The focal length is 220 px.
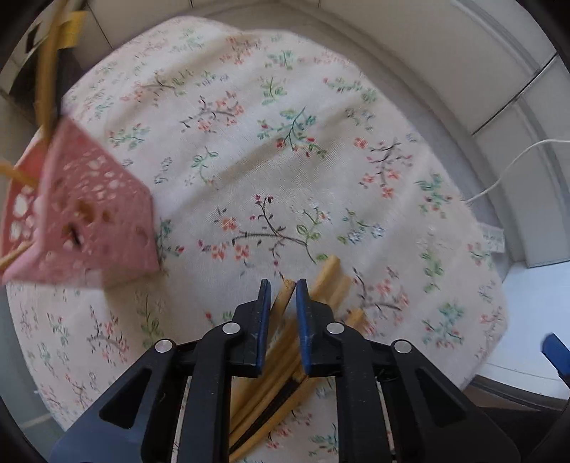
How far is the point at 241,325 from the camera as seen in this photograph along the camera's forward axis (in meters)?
0.084

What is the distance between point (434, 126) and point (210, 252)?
27.08 inches

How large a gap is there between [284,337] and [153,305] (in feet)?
0.307

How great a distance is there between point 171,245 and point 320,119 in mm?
147

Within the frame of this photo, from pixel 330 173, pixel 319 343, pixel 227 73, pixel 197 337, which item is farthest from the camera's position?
pixel 227 73

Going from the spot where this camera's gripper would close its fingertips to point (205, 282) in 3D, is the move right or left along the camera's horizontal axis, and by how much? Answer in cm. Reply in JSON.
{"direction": "left", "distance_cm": 5.1}

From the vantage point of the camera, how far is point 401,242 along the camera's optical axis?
0.143 metres

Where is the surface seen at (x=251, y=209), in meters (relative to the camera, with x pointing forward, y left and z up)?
(0.144, 0.022, 0.015)

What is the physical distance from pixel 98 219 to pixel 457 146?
782mm

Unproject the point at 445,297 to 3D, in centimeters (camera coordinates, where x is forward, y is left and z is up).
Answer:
(13.6, -12.8, -5.2)

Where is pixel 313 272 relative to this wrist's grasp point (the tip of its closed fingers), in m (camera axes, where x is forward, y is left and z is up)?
(0.008, -0.018, 0.009)

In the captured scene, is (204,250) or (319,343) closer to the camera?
(319,343)

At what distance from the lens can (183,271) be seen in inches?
5.31

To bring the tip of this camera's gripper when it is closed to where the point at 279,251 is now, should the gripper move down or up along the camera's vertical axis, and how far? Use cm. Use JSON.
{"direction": "up", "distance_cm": 2.3}

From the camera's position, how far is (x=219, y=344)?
0.225 ft

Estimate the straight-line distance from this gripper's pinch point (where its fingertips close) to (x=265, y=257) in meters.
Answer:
0.024

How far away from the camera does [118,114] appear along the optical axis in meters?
0.155

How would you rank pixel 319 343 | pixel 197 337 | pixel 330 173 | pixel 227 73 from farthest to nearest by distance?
1. pixel 227 73
2. pixel 330 173
3. pixel 197 337
4. pixel 319 343

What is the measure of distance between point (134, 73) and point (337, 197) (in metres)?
0.281

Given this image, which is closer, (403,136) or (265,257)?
(265,257)

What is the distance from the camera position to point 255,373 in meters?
0.064

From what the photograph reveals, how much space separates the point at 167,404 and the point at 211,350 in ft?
0.086

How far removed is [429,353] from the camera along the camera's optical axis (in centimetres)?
12.7

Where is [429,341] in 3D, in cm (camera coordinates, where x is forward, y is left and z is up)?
(12.9, -11.3, -8.5)

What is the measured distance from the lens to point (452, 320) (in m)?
0.131

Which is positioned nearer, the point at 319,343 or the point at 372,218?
the point at 319,343

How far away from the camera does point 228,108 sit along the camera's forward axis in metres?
0.160
